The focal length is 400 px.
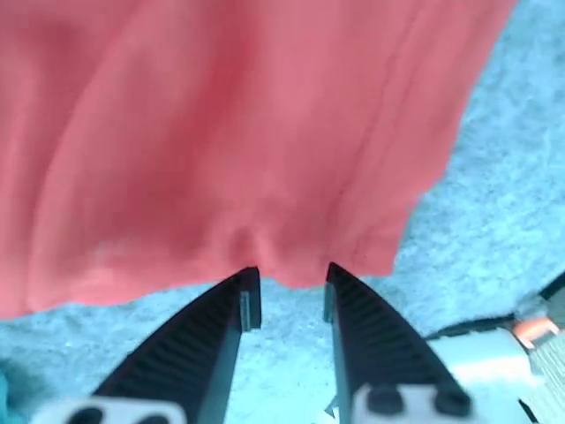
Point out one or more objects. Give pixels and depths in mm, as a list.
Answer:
- red shirt (239, 142): 108 mm

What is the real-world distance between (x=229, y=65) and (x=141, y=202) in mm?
45

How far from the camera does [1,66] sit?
0.088 m

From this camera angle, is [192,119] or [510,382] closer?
[192,119]

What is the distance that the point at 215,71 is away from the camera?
0.096m

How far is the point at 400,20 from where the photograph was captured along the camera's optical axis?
0.312 ft

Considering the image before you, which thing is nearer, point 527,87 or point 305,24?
point 305,24

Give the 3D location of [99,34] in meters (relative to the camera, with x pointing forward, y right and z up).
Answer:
(0.088, -0.040, 0.039)

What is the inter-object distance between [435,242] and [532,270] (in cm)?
5.7

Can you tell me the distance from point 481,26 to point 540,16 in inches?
0.72

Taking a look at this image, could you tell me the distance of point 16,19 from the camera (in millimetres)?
84

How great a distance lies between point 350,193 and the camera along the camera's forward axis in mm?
122

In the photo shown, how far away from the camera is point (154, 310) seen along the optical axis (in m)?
0.145

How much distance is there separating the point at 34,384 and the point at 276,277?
0.109 meters

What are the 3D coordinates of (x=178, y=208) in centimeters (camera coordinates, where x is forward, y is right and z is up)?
(11.5, -3.0, 0.1)

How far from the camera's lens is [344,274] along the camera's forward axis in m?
0.125

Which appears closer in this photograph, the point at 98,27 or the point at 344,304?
the point at 98,27

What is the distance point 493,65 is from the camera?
0.110 meters
